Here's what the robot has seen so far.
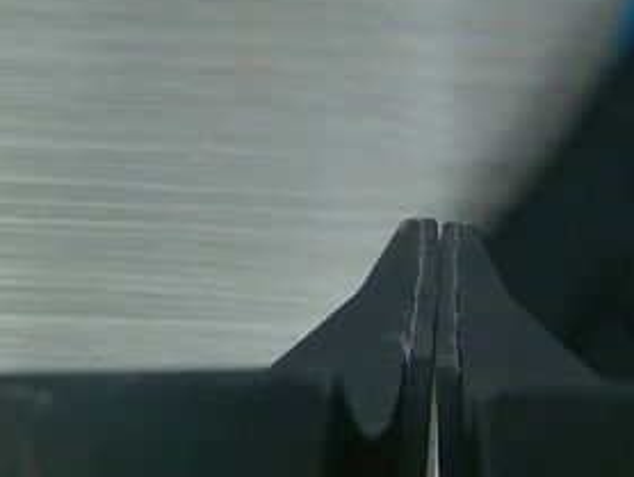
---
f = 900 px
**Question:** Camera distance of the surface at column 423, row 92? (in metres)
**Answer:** 0.300

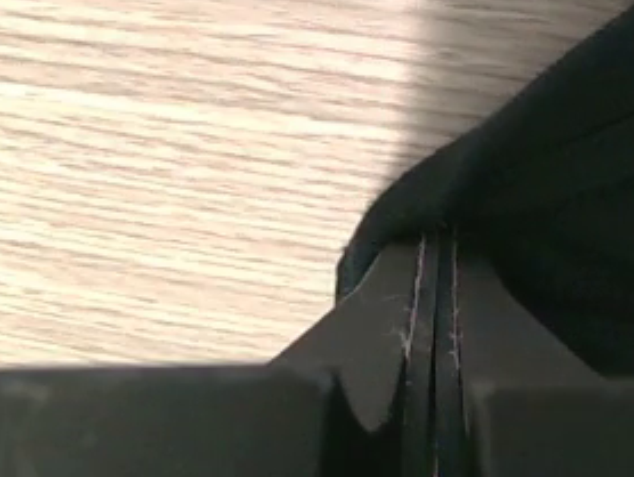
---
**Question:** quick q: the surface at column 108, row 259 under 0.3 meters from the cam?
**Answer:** Yep.

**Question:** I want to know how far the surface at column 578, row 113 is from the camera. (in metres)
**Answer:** 0.125

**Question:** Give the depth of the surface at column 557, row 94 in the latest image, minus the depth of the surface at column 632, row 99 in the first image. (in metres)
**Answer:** -0.142

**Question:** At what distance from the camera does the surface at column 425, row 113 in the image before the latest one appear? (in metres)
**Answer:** 0.301

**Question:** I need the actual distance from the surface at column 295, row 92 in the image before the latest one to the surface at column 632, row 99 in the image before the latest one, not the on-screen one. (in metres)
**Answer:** 0.113

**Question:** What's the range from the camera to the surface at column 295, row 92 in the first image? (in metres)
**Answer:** 0.306

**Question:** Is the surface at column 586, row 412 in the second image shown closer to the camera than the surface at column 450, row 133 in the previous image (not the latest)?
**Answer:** Yep.

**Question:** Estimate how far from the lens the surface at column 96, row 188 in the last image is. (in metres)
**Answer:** 0.167

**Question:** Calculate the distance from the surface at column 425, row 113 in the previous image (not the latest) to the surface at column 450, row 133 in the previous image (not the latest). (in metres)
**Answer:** 0.011

